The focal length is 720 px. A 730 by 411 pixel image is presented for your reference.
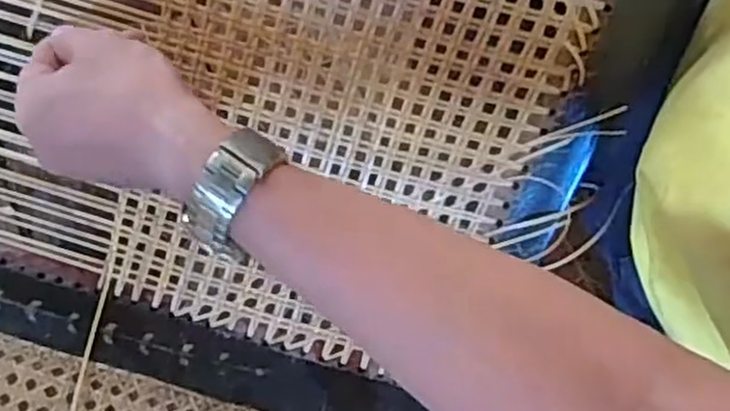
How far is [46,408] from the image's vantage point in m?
0.424

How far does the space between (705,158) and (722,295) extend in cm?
6.4

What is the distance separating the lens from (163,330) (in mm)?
447

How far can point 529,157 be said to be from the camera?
44.7 centimetres

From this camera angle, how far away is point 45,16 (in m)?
0.400

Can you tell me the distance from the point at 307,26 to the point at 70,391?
26.7 cm

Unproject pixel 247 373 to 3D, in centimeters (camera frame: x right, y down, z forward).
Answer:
(-7.5, 10.7, 45.3)

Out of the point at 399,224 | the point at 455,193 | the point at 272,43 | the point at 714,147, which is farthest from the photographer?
the point at 455,193

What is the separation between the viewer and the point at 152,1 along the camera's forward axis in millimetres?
398

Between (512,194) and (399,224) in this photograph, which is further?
(512,194)

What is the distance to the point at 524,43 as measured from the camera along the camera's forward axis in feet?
1.356

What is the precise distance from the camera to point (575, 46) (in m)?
0.414

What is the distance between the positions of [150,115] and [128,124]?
0.039ft

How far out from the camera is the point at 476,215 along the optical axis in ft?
1.511

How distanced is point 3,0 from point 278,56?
168 millimetres

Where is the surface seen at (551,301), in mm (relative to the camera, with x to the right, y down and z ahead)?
(75, 39, 312)

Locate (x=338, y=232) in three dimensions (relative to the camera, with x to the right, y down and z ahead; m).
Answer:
(-0.012, 0.012, 0.304)

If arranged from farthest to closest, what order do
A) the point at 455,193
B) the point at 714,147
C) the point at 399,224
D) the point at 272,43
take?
the point at 455,193 → the point at 272,43 → the point at 714,147 → the point at 399,224

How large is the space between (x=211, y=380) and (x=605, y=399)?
0.248 m

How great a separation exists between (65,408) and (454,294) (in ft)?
0.891

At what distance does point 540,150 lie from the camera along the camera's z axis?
0.444 m

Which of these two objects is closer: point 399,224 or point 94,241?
point 399,224
